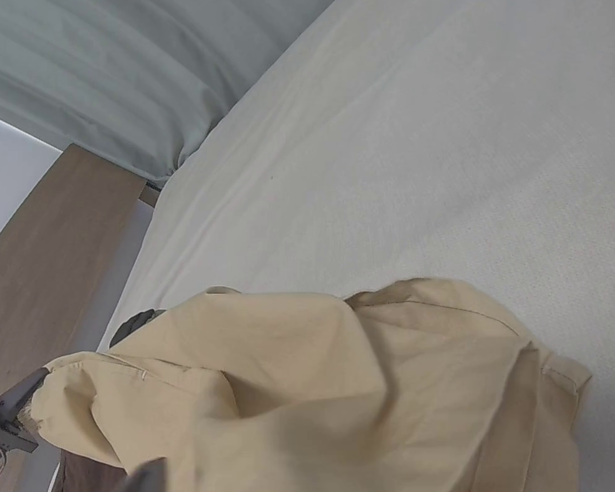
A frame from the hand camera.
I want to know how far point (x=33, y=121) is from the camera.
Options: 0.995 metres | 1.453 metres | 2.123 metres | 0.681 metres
0.995 metres
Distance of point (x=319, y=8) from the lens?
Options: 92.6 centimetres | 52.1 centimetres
92.6 centimetres
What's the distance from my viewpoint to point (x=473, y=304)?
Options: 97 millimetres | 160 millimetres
160 millimetres
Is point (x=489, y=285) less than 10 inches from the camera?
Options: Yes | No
Yes
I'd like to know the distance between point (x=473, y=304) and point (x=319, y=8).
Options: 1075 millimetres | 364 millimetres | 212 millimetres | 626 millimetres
1075 millimetres
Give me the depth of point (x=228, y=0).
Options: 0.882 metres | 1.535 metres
0.882 metres
